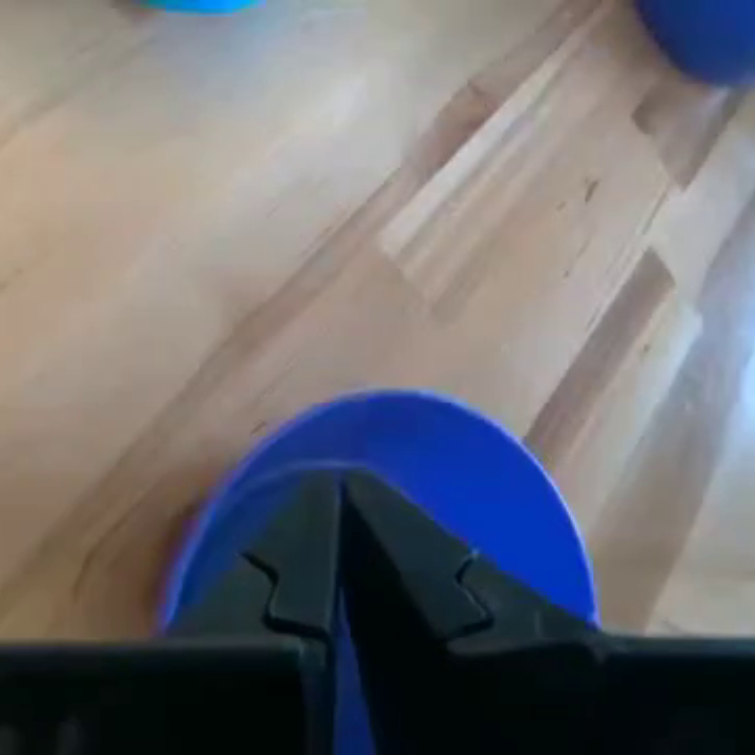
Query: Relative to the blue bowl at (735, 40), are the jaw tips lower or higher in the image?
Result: Lower.
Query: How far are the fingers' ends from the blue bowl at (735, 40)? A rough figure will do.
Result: Approx. 12in.
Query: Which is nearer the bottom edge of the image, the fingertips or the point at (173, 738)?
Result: The point at (173, 738).
